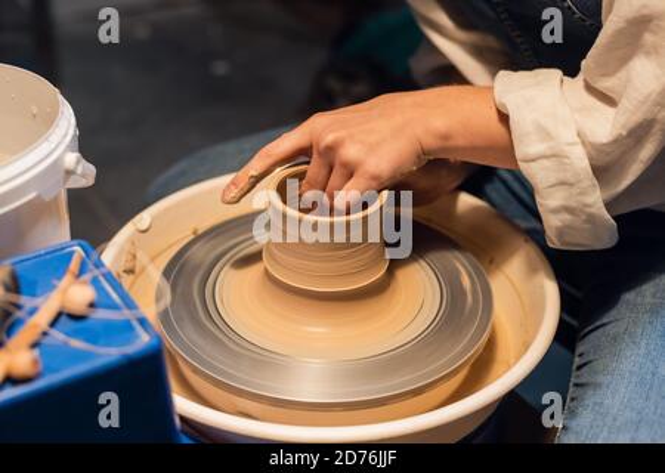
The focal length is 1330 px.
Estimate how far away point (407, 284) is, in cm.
118.2
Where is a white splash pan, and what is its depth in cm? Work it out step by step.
Pixel: (444, 215)
Edge pixels: (124, 286), (550, 334)
Size in the image = √((550 - 124)² + (334 - 286)²) = 429 px
Actual size ≈ 39.0 cm
Depth = focal length × actual size / size in the image = 1330 × 39.0 / 429 = 120.9 cm
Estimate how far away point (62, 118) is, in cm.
102.5
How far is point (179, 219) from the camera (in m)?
1.265
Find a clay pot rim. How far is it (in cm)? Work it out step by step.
Pixel: (311, 218)
Edge pixels: (269, 188), (379, 210)
Size in the image = √((379 - 269)² + (210 - 188)²) = 112 px
Actual size ≈ 9.5 cm
Depth = focal length × actual size / size in the image = 1330 × 9.5 / 112 = 112.8 cm
